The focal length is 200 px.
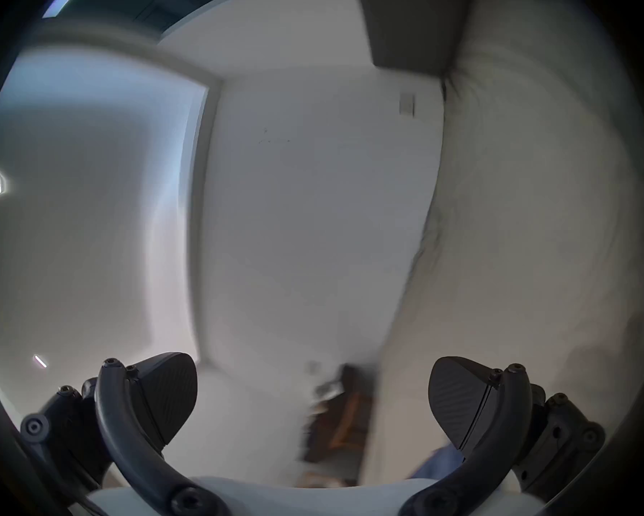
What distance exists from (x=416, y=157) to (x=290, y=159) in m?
0.863

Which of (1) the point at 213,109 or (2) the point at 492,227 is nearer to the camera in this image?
(2) the point at 492,227

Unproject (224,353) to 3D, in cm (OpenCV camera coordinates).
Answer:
(-110.3, 110.0, 202.5)

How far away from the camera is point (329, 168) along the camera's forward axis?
1.293 m

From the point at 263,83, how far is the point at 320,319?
6.513 ft

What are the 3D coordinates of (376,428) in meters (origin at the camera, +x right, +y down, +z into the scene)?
(0.256, 0.782, 0.711)

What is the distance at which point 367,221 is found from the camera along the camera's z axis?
1317mm

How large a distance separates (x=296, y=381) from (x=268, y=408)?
54.0cm

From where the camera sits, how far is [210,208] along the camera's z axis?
1629mm

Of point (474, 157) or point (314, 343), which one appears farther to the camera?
point (314, 343)

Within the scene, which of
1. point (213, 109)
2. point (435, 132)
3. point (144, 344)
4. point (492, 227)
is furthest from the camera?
point (144, 344)

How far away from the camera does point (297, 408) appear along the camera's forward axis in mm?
1920

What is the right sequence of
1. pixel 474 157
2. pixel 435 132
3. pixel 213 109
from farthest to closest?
pixel 213 109 → pixel 435 132 → pixel 474 157

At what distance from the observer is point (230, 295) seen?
178.4 cm

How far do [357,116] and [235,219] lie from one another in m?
1.222

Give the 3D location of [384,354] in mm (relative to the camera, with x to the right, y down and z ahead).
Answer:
(404, 613, 1184)

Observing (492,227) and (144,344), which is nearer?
(492,227)

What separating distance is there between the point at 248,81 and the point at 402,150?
1.398m

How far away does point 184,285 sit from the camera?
175.5cm

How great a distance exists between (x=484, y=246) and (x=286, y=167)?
130.2 cm

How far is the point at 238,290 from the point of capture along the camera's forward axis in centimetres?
174.3

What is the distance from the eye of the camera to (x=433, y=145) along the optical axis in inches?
42.10

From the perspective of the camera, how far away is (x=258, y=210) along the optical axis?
4.930 ft
